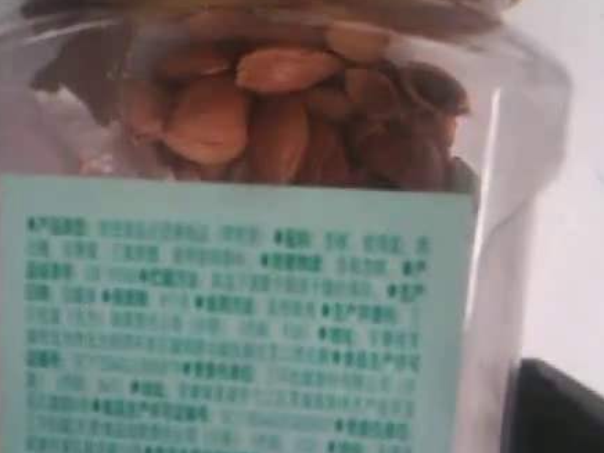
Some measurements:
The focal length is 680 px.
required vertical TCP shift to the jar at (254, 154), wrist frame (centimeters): up by 5
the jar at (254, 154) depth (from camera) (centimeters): 9
